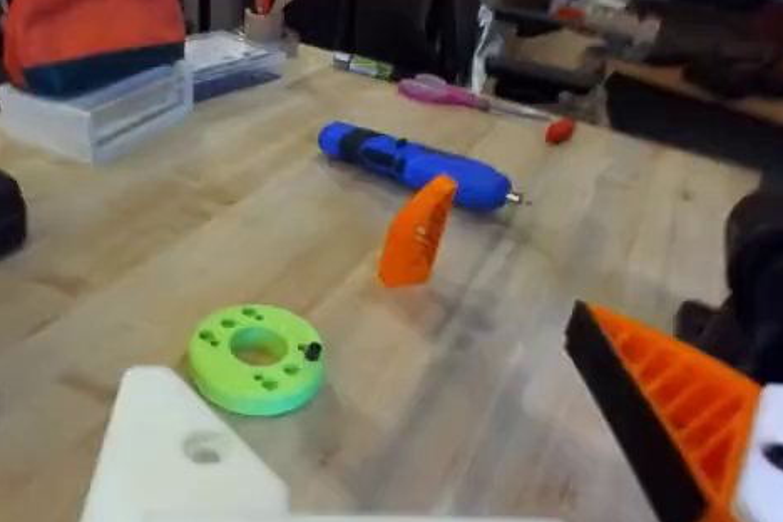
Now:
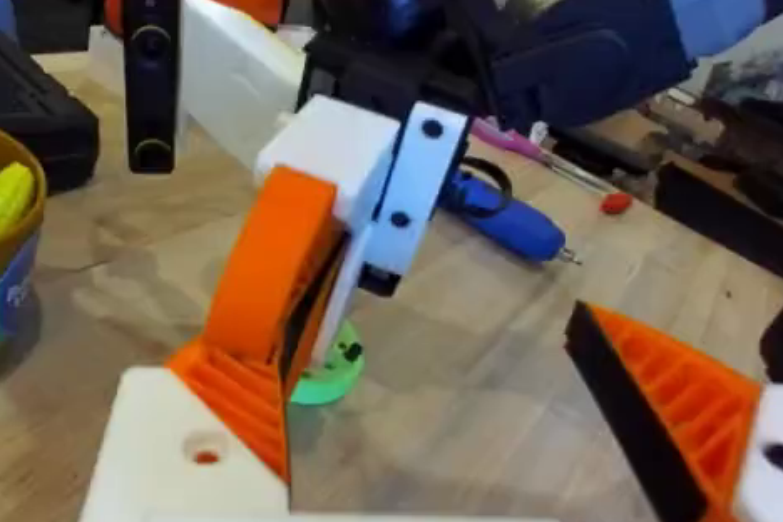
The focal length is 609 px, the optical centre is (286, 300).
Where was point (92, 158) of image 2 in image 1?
[21, 219]
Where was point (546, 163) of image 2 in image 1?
[483, 107]
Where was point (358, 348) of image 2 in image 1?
[318, 347]
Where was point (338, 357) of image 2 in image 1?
[299, 359]
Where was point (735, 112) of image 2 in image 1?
[667, 6]
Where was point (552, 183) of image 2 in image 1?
[493, 127]
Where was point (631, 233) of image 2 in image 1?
[579, 158]
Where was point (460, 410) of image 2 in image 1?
[433, 380]
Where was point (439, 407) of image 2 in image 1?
[410, 382]
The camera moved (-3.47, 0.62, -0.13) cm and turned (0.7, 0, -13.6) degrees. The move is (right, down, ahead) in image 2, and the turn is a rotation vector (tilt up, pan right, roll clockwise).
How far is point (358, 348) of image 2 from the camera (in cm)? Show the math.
Match in image 1: (318, 347)
Lens distortion: small
Corrected for the turn = (318, 347) rotated by (-0.7, 0, 13.6) degrees = (305, 361)
Parallax in x = 305 - 358 = -53 px
Pixels from centre = 305 - 286 = 19 px
Depth = (focal length * move right - pixels from centre * move ahead) / parallax = (609 * (-3.47) - 19 * (-0.13)) / (-53) = (-2113.23 - (-2.47)) / (-53) = -2110.76 / (-53) = 39.8 cm
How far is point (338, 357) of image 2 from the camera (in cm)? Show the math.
Match in image 1: (299, 359)
Lens distortion: small
Corrected for the turn = (299, 359) rotated by (-0.7, 0, 13.6) degrees = (284, 368)
Parallax in x = 284 - 338 = -54 px
Pixels from centre = 284 - 286 = -2 px
Depth = (focal length * move right - pixels from centre * move ahead) / parallax = (609 * (-3.47) - (-2) * (-0.13)) / (-54) = (-2113.23 - 0.26) / (-54) = -2113.49 / (-54) = 39.1 cm
